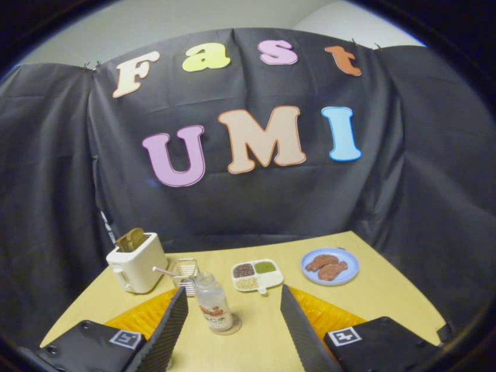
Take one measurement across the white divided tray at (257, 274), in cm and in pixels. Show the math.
Physical span: about 15.8 cm
Edge pixels: (233, 282), (281, 273)
Span in the image = sqrt((281 - 233)^2 + (282 - 273)^2) = 49 px
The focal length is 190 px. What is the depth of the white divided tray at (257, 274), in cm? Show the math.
Distance from the camera = focal length * physical span / span in the image = 190 * 15.8 / 49 = 61.3 cm
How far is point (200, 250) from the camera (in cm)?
100.2
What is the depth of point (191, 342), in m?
0.366
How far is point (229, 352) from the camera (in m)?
0.330
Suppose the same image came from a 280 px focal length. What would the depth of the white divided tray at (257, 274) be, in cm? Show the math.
Distance from the camera = focal length * physical span / span in the image = 280 * 15.8 / 49 = 90.3 cm
